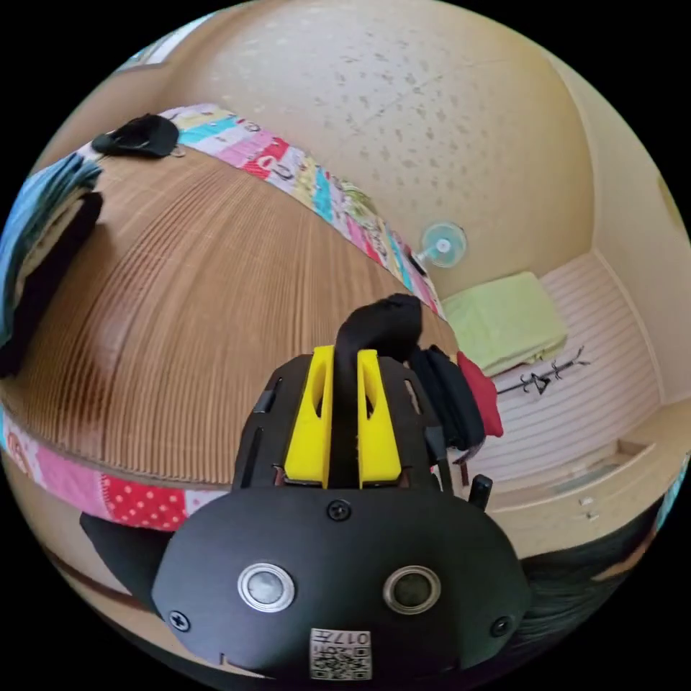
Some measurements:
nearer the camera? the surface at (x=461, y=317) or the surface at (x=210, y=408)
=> Checking the surface at (x=461, y=317) against the surface at (x=210, y=408), the one with less depth is the surface at (x=210, y=408).
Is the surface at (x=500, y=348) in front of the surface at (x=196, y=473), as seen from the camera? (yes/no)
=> No.
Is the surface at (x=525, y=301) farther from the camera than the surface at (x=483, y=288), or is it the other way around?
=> Of the pair the surface at (x=525, y=301) and the surface at (x=483, y=288), the one farther out is the surface at (x=483, y=288).
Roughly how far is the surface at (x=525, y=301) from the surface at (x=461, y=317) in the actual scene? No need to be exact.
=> distance from the surface at (x=525, y=301) to the surface at (x=461, y=317) is roughly 0.8 m
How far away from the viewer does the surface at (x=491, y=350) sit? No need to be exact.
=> The distance between the lens and the surface at (x=491, y=350) is 1.8 m.
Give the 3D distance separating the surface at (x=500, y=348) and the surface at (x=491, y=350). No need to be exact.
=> Between the surface at (x=500, y=348) and the surface at (x=491, y=350), the distance is 0.1 m.
